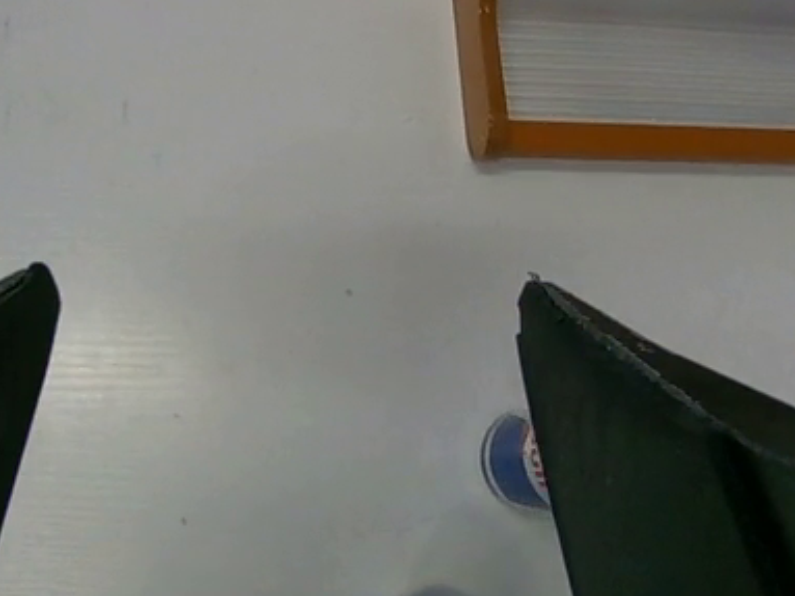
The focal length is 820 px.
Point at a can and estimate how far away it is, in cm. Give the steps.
Pixel: (511, 453)
Edge pixels: (500, 417), (523, 510)
Apparent size = √((523 − 500)² + (510 − 417)²) = 96 px
Actual size ≈ 4.6 cm
Distance from the camera = focal length × actual size ÷ apparent size = 820 × 4.6 ÷ 96 = 39.3 cm
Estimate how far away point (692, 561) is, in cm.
8.1
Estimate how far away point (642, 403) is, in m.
0.093
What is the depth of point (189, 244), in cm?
44.0
